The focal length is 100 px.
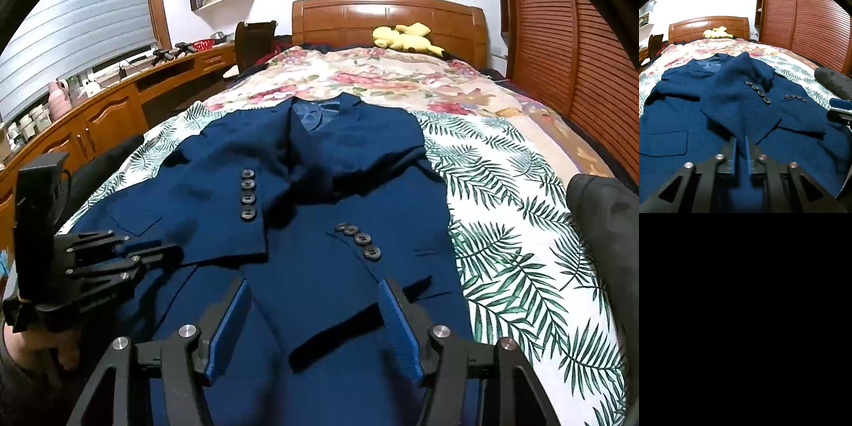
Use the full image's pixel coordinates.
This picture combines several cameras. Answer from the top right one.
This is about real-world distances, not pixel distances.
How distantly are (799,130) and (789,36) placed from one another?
3.722 ft

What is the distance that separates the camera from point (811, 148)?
125 millimetres

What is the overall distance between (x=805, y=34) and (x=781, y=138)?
3.446ft

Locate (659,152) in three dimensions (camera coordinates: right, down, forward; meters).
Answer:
(-0.124, 0.065, 0.098)

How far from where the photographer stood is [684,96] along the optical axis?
195 millimetres

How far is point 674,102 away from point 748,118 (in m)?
0.164

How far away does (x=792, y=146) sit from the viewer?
0.422 ft

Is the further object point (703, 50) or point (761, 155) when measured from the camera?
point (703, 50)

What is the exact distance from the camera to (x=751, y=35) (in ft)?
5.002

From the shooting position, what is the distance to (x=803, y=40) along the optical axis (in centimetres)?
71.8

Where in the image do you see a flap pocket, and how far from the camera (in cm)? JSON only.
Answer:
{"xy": [659, 142], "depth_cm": 11.0}

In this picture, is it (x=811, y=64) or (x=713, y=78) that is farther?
(x=811, y=64)

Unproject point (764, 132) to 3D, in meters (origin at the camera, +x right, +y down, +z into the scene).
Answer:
(0.026, 0.036, 0.139)

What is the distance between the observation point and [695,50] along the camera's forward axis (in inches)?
28.96

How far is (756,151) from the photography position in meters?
0.091

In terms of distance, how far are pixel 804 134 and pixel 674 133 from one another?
0.694 ft

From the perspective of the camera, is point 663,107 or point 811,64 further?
point 811,64

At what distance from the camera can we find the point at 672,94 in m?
0.192
